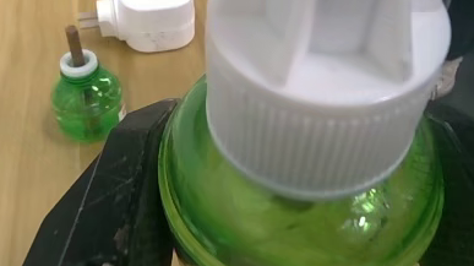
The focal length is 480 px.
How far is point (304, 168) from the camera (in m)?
0.055
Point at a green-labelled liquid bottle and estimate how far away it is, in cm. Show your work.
Pixel: (301, 178)
Edge pixels: (206, 52), (441, 62)
Size in pixels = sqrt((441 - 206)**2 + (62 - 52)**2) = 235 px
Actual size ~ 2.7 cm
Distance from the camera = focal length * actual size / size in pixels = 480 * 2.7 / 235 = 5.5 cm
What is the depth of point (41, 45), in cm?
36.9
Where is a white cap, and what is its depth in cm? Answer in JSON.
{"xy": [328, 27], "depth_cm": 5.3}
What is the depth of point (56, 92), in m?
0.274
